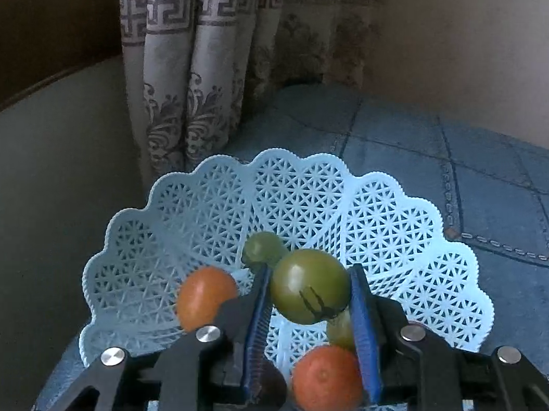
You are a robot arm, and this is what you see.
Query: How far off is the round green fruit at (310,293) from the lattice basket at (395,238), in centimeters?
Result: 12.7 cm.
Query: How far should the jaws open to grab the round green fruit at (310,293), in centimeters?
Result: 2.9 cm.
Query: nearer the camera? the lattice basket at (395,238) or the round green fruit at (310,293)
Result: The round green fruit.
